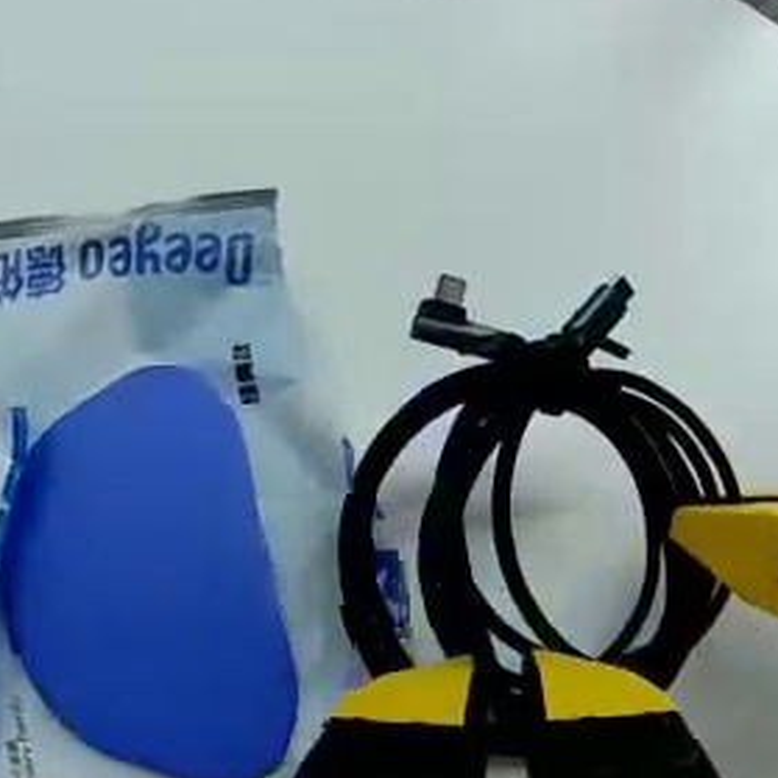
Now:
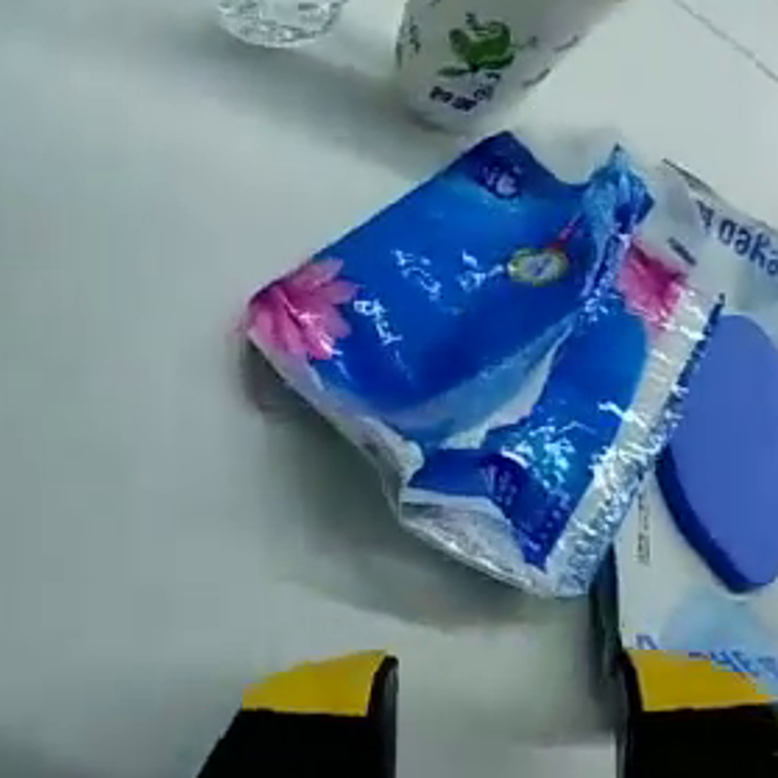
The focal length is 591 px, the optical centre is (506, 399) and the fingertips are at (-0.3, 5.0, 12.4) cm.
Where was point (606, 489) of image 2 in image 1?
out of view
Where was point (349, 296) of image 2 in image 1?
out of view
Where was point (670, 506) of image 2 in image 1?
[68, 726]
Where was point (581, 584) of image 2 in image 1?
out of view
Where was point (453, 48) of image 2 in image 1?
out of view
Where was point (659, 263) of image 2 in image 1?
out of view
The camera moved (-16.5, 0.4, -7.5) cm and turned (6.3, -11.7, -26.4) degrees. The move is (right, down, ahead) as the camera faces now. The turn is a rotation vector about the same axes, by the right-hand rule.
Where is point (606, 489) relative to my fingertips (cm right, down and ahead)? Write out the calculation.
Match in image 1: out of view, so can't triangulate
Depth by eye: about 16.2 cm
Right of the camera = (x - centre x) * depth / focal length = (606 - 506) * 16.2 / 591 = 2.7 cm
Down from the camera = (y - centre y) * depth / focal length = (489 - 399) * 16.2 / 591 = 2.5 cm
Offset = (right, down, depth) - fingertips = (2.7, 2.5, 16.2) - (-0.3, 5.0, 12.4) = (3.0, -2.5, 3.8) cm
Is that point where the fingertips would close? no
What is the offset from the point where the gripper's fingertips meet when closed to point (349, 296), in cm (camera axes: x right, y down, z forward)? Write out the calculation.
Match in image 1: out of view, so can't triangulate
Depth by eye: about 15.4 cm
Right of the camera: about -4.2 cm
Down from the camera: about -2.8 cm
Offset = (right, down, depth) - fingertips = (-4.2, -2.8, 15.4) - (-0.3, 5.0, 12.4) = (-3.9, -7.8, 3.0) cm
Is that point where the fingertips would close? no
